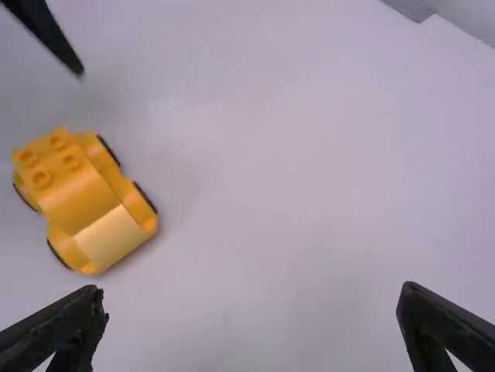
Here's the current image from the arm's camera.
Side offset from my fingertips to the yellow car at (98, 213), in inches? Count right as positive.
-3
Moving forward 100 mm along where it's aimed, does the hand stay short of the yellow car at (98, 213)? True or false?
false
